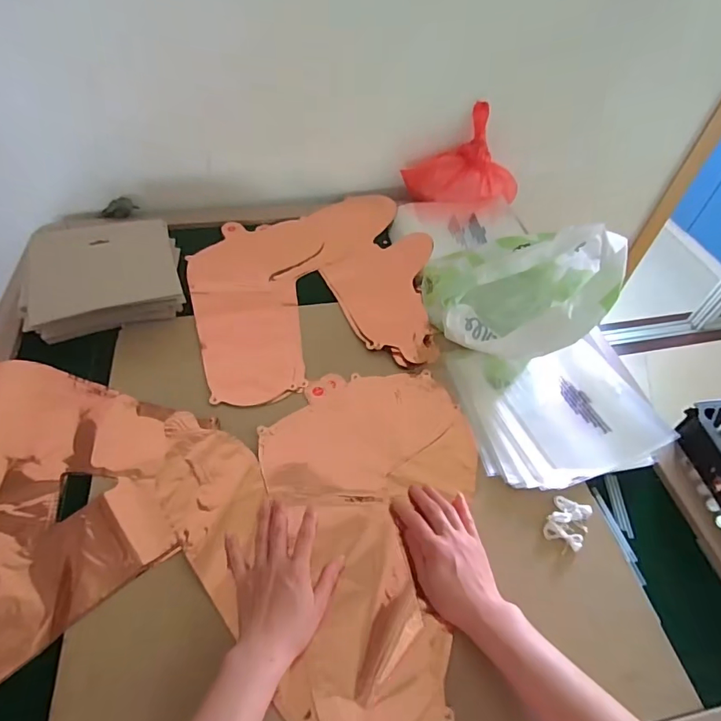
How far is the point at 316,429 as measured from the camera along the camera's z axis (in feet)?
2.002

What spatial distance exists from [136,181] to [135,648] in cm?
75.0

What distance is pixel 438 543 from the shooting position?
1.575ft

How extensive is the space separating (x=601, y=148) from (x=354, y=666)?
1.159 meters

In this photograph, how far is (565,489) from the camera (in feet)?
1.829

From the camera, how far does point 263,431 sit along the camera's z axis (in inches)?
23.41

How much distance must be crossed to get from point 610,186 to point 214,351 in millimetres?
1025

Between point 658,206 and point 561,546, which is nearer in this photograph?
point 561,546

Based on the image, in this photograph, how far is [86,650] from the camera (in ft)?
1.457

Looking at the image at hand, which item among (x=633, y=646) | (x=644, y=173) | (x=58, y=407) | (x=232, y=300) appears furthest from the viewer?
(x=644, y=173)

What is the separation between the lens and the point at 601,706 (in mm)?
368

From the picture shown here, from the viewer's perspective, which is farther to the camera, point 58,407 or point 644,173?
point 644,173

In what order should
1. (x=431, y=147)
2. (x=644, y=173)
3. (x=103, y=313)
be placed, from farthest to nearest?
(x=644, y=173) → (x=431, y=147) → (x=103, y=313)

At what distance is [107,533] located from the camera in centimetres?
50.3

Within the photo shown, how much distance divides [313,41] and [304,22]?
0.101ft

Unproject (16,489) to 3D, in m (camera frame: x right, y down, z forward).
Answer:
(-0.396, 0.148, 0.531)

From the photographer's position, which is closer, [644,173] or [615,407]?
[615,407]

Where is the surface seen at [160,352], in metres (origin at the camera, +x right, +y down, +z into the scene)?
(-0.292, -0.012, 0.673)

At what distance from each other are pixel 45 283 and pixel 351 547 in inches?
22.75

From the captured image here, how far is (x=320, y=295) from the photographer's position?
76.6cm

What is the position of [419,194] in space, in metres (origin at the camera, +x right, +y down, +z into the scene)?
(0.121, -0.338, 0.938)

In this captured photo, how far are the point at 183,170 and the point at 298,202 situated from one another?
221 millimetres

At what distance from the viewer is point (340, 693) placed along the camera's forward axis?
43.3 cm
